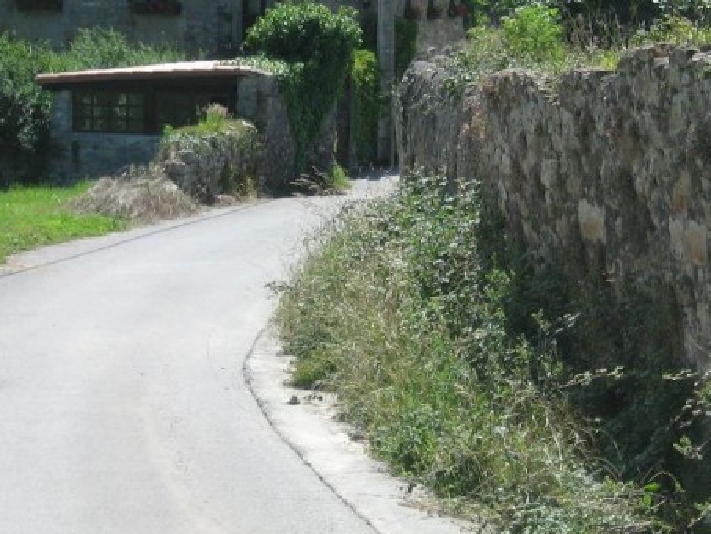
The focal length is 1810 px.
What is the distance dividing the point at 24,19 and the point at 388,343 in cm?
3064

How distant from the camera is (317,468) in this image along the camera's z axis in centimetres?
1058

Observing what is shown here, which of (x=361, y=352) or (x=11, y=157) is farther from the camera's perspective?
(x=11, y=157)

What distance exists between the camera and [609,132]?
35.4ft

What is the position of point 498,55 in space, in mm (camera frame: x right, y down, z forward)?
(1175, -1737, 14832)

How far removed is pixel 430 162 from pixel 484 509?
7.94 m

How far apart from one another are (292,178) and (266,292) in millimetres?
15393

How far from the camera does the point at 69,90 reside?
107 ft

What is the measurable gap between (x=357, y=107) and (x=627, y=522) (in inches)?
1179

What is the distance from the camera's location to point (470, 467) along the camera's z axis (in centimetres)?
981

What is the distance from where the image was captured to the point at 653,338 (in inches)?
385

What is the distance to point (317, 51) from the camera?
3454 centimetres

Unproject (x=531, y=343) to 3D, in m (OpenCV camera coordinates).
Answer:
(1.10, 0.47, 11.29)

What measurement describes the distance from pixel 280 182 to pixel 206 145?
388 centimetres

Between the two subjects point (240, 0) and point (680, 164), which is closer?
point (680, 164)

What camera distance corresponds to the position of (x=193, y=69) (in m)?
31.9

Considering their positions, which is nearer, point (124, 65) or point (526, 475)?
point (526, 475)

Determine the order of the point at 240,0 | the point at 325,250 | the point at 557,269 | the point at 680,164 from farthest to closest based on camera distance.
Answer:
the point at 240,0
the point at 325,250
the point at 557,269
the point at 680,164

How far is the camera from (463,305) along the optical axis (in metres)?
12.5

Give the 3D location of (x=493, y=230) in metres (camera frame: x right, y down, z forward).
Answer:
(1.02, -0.27, 13.29)

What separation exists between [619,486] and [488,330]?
310cm

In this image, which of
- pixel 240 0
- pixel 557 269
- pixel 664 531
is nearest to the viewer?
pixel 664 531

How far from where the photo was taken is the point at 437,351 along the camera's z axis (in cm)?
1189
